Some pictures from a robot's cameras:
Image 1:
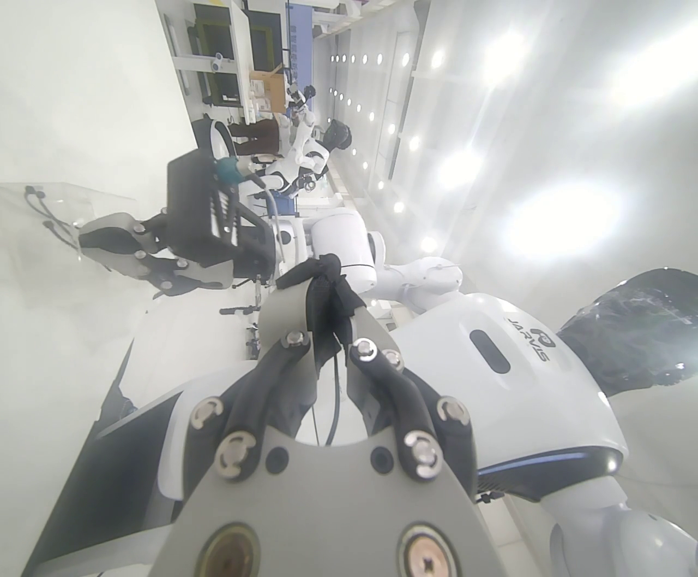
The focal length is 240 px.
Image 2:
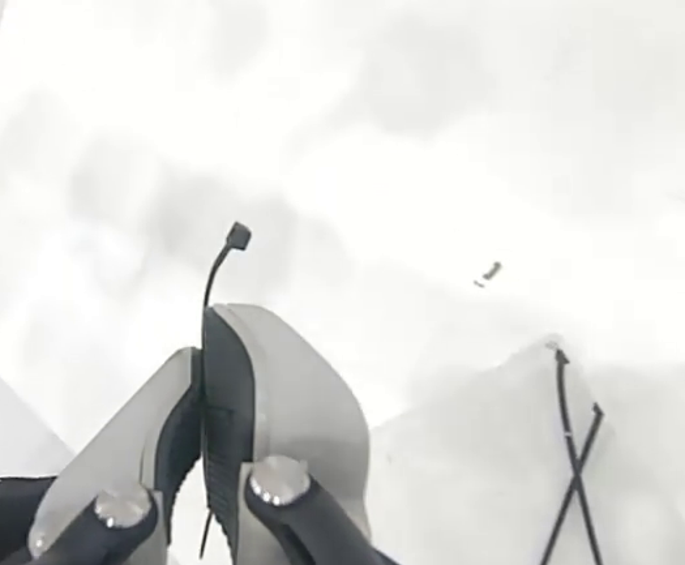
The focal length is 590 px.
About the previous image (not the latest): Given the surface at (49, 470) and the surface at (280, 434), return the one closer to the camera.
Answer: Pretty sure it's the surface at (280, 434).
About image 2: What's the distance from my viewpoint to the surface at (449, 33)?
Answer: Approximately 27.6 cm.
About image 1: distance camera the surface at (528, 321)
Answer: 37.0 cm from the camera.
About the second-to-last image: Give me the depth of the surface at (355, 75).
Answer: I'd say 591.5 cm.
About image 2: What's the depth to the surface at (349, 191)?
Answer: The depth is 28.4 cm.
